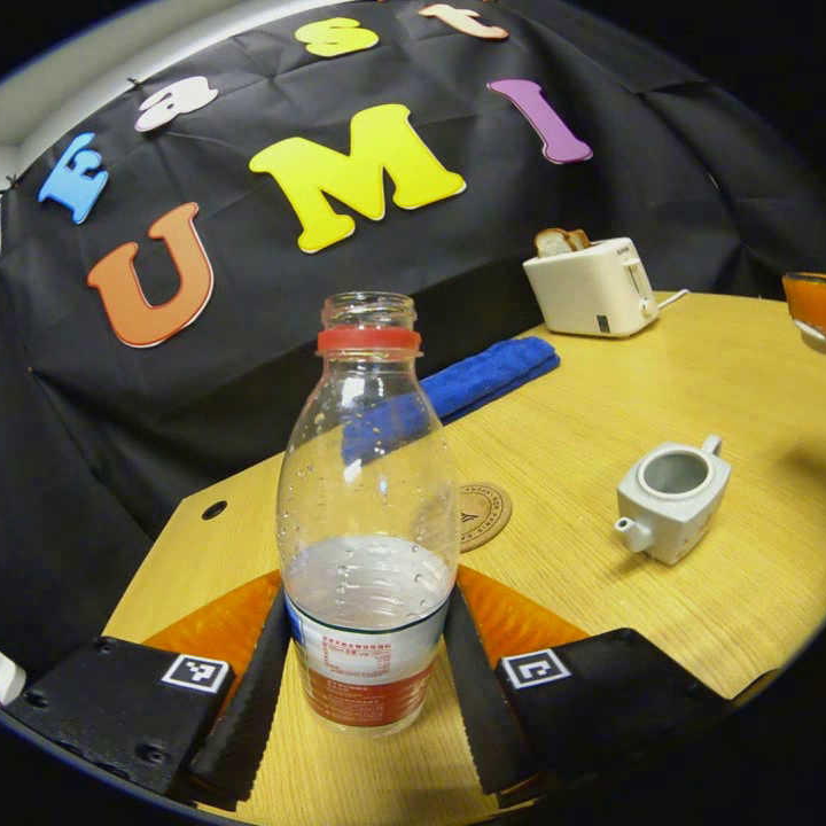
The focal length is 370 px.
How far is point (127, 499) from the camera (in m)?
0.70
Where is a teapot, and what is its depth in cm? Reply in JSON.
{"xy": [671, 499], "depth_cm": 13.0}
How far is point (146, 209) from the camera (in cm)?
54.2
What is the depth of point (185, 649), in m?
0.07
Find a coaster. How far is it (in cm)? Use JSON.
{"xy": [482, 516], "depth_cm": 27.6}
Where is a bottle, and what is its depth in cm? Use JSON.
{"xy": [366, 505], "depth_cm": 9.4}
